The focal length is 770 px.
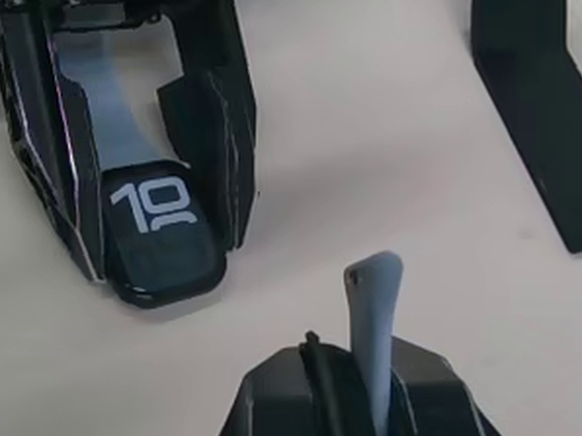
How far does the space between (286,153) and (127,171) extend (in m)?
0.060

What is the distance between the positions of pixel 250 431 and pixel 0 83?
16.1 cm

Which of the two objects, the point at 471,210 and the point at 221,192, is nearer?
the point at 221,192

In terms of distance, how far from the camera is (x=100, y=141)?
233 mm

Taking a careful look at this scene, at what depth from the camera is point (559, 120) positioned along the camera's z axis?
0.323m

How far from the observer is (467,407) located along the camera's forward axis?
7.3 cm

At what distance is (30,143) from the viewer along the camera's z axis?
196 millimetres

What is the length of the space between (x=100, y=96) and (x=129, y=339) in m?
0.081

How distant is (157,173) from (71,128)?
31 millimetres

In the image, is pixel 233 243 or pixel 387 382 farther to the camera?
pixel 233 243

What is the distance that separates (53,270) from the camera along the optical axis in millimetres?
205

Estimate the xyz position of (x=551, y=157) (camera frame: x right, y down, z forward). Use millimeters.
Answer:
(102, -23, 310)

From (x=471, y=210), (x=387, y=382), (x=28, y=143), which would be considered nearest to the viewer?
(x=387, y=382)

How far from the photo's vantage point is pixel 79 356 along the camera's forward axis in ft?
0.640

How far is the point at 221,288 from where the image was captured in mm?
223

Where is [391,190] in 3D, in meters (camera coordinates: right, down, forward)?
(0.034, -0.009, 0.269)

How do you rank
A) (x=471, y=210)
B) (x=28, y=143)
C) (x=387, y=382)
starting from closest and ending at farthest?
1. (x=387, y=382)
2. (x=28, y=143)
3. (x=471, y=210)

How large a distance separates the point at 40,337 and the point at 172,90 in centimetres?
8.7

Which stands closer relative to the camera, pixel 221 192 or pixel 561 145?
pixel 221 192

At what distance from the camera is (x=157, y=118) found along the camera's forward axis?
9.69 inches

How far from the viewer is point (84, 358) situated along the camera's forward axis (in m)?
0.195

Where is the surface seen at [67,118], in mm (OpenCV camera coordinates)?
(-57, -25, 198)

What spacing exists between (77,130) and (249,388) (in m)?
0.139
